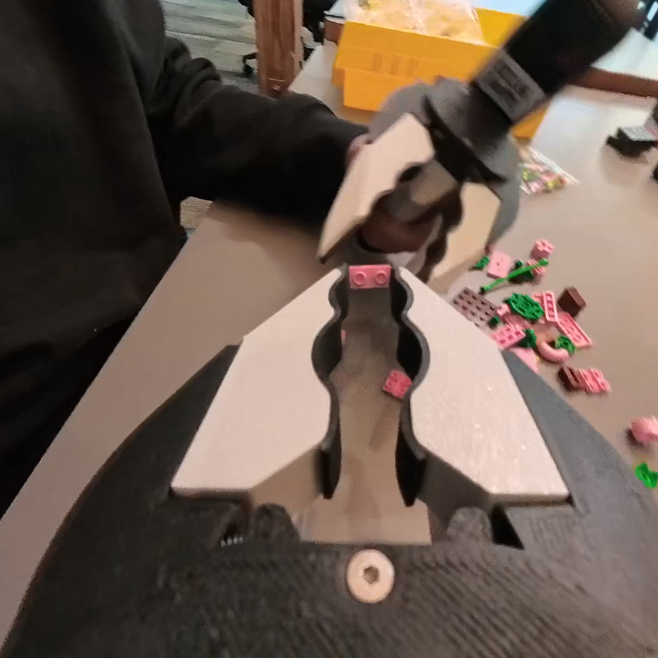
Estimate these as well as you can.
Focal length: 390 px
Q: distance from camera to the small pink two-stud lego brick at pixel <369, 275> (centimetres)? Digits only.
A: 14.6
Q: distance from camera to the surface at <631, 212> (centimetres)? Digits only.
A: 39.7
Q: distance from camera to the surface at <50, 539> (centimetres)? Digits only.
A: 20.0
Q: distance from camera to the surface at <208, 461> (centimetres)? Digits only.
A: 7.2
